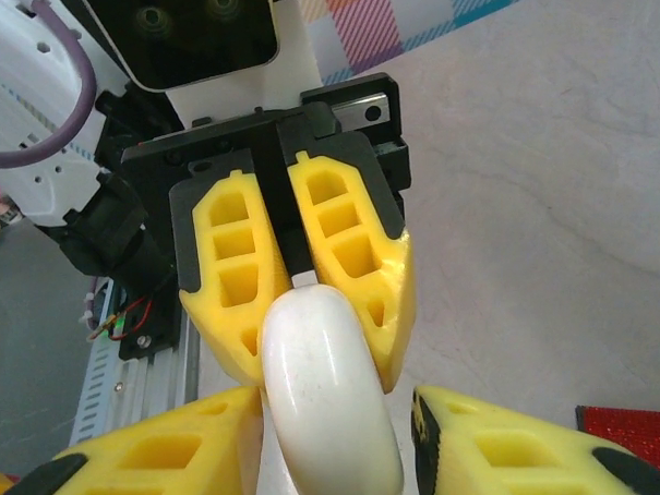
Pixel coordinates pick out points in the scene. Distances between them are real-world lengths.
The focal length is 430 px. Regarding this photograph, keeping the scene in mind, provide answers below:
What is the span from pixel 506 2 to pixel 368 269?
0.714 meters

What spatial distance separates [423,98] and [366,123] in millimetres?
420

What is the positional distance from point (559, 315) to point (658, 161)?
173mm

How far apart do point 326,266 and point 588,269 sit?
0.299m

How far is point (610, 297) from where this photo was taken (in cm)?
31.2

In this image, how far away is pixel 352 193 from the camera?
0.118 meters

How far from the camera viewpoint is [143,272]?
46.1 centimetres

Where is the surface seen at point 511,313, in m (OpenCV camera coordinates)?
(0.141, 0.051, 0.332)

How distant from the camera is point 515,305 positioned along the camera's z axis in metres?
0.334

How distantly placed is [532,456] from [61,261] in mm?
699

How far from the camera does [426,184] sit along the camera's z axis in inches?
17.63

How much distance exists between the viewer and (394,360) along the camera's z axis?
0.097 metres

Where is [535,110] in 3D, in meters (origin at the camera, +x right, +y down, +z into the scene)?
(0.219, -0.146, 0.455)

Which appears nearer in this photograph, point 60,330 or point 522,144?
point 522,144

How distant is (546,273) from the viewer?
13.44 inches

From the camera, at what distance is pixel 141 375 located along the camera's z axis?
1.414ft

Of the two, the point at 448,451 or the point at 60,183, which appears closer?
the point at 448,451

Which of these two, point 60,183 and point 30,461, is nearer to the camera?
point 60,183

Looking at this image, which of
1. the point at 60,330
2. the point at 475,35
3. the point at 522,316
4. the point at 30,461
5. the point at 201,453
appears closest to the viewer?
the point at 201,453

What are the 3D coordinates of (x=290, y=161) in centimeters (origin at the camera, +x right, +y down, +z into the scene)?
(-1.2, -2.5, 12.7)

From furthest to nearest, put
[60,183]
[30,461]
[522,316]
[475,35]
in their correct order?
[475,35]
[30,461]
[60,183]
[522,316]

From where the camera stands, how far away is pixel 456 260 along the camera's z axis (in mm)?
379
